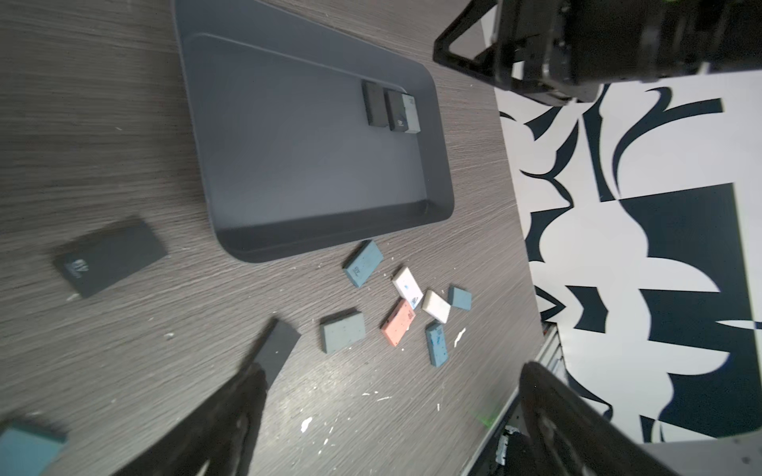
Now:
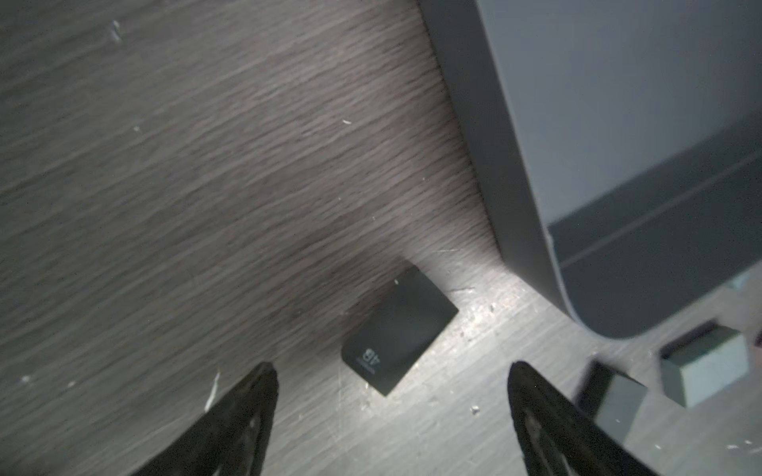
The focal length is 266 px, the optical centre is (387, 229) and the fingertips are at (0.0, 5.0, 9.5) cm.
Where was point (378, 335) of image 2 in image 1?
[93, 253]
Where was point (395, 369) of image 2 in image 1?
[100, 281]
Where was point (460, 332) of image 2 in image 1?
[171, 275]
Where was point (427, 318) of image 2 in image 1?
[143, 252]
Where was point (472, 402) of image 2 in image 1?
[168, 330]
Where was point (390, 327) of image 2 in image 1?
[107, 249]
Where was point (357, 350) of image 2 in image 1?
[68, 259]
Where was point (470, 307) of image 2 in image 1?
[183, 261]
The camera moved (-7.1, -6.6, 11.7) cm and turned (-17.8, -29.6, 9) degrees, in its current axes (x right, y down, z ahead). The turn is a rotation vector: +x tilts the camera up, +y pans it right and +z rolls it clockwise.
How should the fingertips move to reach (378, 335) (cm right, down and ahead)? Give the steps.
Same point in image 1: (93, 253)
Lens distortion: small
Corrected for the turn = (93, 253) rotated by (17.8, 29.6, -9) degrees = (298, 197)
Shift in y = 197 - 335 = -138 px
Pixels from centre = 197 - 229 = -32 px
Depth = (focal length * move down - pixels from centre * move ahead) / shift = (266 * (-6.6) - (-32) * 11.7) / (-138) = (-1755.6 - (-374.4)) / (-138) = -1381.2 / (-138) = 10.0 cm
Right of the camera ~ -0.4 cm
Down from the camera ~ 3.8 cm
From the fingertips = (right, down, depth) - fingertips = (-0.4, 3.8, 10.0) - (0.0, 5.0, 9.5) = (-0.4, -1.2, 0.5) cm
Between the fingers? maybe
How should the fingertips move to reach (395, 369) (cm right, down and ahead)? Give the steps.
Same point in image 1: (100, 281)
Lens distortion: small
Corrected for the turn = (100, 281) rotated by (17.8, 29.6, -9) degrees = (308, 216)
Shift in y = 216 - 369 = -153 px
Pixels from centre = 216 - 229 = -13 px
Depth = (focal length * move down - pixels from centre * move ahead) / shift = (266 * (-6.6) - (-13) * 11.7) / (-153) = (-1755.6 - (-152.1)) / (-153) = -1603.5 / (-153) = 10.5 cm
Right of the camera ~ 0.3 cm
Down from the camera ~ 5.2 cm
From the fingertips = (right, down, depth) - fingertips = (0.3, 5.2, 10.5) - (0.0, 5.0, 9.5) = (0.3, 0.2, 1.0) cm
Between the fingers? maybe
